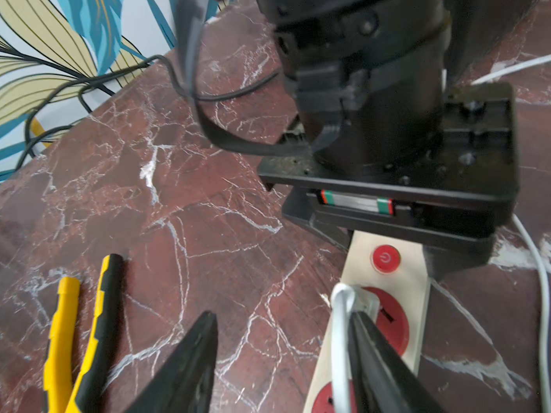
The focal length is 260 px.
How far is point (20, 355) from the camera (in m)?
0.236
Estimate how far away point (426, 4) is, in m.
0.068
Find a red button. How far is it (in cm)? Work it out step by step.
Position in the image: (386, 258)
Edges: (372, 258), (400, 258)
Apparent size = 400 - 372 = 28 px
Physical size ≈ 1.6 cm
Depth = focal length · physical size / apparent size = 260 · 1.6 / 28 = 14.9 cm
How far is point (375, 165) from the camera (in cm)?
9.7
